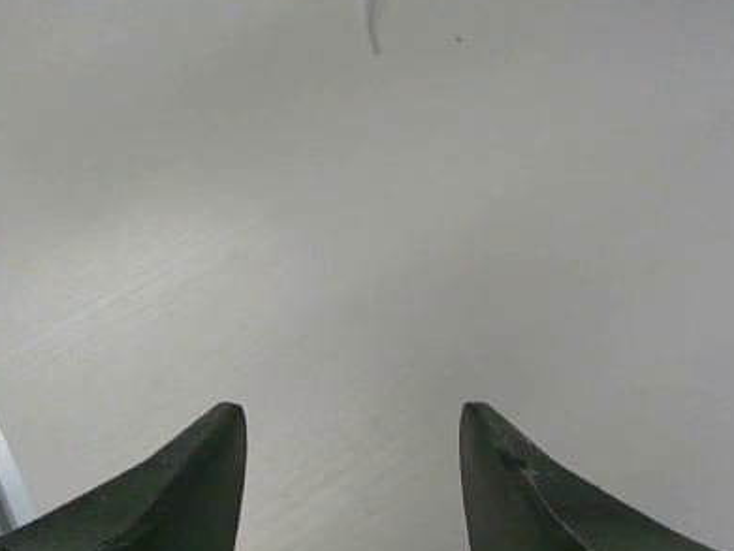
Find the distance between point (x=236, y=388) and the camera. Give it in inches. Approximately 13.2 inches
Give the 3D distance separating point (x=371, y=439) and point (x=595, y=8). Give it in inches. Approximately 9.8 inches
How far do you reckon point (x=236, y=388) is from point (x=111, y=34)? Give it in inches. Approximately 8.4 inches
Which of point (x=595, y=8) and point (x=659, y=516) is at the greater distance from the camera? Point (x=595, y=8)
Range to point (x=111, y=34)? Give it in inches. Approximately 16.2 inches
More than 8.8 inches between the camera and point (x=271, y=378)? True or false? True
Work out how far point (x=371, y=439) is from the camera's viewpoint. Give it in inches. Approximately 12.7 inches
